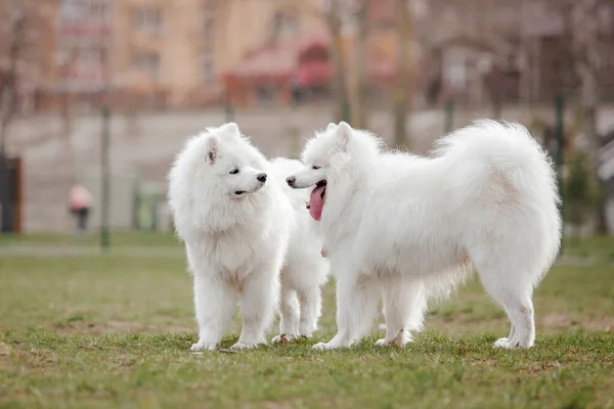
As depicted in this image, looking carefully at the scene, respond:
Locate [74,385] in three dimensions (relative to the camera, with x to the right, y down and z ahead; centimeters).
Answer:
(-134, 104, 581)

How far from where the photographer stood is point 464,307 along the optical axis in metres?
12.7

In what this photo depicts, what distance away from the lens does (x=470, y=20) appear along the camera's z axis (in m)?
50.0

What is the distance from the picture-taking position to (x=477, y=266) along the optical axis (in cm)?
747

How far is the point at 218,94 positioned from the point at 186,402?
47.3m

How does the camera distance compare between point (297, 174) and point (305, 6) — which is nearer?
point (297, 174)

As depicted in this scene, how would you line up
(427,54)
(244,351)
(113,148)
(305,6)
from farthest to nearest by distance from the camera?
(427,54), (113,148), (305,6), (244,351)

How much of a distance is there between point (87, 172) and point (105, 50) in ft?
69.6

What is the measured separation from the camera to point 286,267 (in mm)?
8820

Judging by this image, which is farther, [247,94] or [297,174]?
[247,94]

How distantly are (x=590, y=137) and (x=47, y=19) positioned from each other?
86.7ft

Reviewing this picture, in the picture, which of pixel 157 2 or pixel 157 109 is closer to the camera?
pixel 157 109

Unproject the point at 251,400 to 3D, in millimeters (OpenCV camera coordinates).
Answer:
(-303, 1065, 5496)

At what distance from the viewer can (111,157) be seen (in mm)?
41156

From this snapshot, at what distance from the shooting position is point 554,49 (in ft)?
158

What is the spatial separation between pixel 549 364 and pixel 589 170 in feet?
61.5

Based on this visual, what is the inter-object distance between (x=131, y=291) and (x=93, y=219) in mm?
21490

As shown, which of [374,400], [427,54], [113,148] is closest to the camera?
[374,400]

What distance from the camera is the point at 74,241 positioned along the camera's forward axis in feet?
91.4

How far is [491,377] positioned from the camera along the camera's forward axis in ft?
20.3

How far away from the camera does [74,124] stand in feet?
134

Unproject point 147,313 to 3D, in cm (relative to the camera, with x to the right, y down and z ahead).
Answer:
(-186, 127, 1181)

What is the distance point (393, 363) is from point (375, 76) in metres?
47.3
